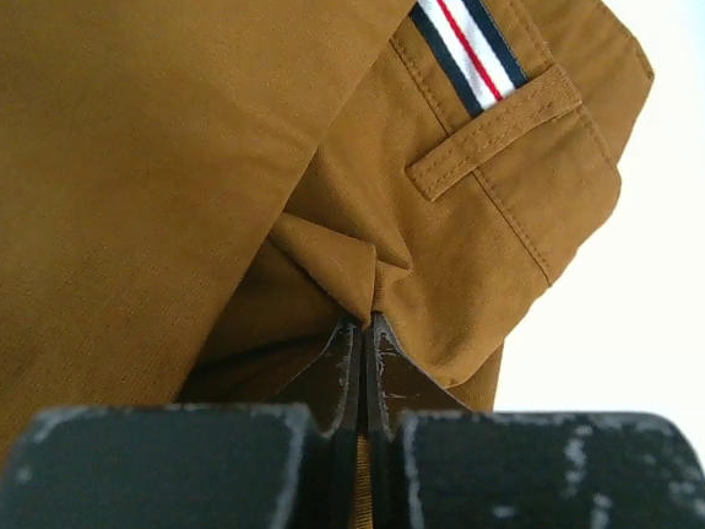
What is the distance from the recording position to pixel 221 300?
0.350 feet

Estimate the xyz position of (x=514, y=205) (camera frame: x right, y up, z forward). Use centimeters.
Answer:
(5.0, 1.8, 14.6)

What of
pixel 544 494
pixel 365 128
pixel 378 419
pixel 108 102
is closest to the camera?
pixel 544 494

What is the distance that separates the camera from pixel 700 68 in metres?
0.184

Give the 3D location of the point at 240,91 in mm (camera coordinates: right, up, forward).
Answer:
(-26, 40, 110)

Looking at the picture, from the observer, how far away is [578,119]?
14.8 cm

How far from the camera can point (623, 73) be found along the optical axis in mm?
154

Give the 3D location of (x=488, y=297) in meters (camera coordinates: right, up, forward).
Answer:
(0.042, -0.010, 0.147)

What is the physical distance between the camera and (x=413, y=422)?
0.111 feet

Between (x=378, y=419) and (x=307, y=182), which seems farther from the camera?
(x=307, y=182)

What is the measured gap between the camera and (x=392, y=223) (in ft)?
0.460

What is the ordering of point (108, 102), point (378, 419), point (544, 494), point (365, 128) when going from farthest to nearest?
point (365, 128) > point (108, 102) > point (378, 419) > point (544, 494)

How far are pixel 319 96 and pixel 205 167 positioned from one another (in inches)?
1.33

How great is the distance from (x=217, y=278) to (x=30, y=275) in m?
0.035

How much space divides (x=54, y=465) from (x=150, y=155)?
8.3 cm

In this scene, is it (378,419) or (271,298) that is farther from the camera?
(271,298)

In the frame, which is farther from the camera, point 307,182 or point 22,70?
point 307,182

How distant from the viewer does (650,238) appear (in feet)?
0.642

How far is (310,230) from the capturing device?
0.125m

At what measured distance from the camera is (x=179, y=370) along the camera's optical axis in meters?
0.102

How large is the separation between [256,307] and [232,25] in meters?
0.068

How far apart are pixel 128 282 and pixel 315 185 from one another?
0.177ft

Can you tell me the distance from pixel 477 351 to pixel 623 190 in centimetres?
10.0
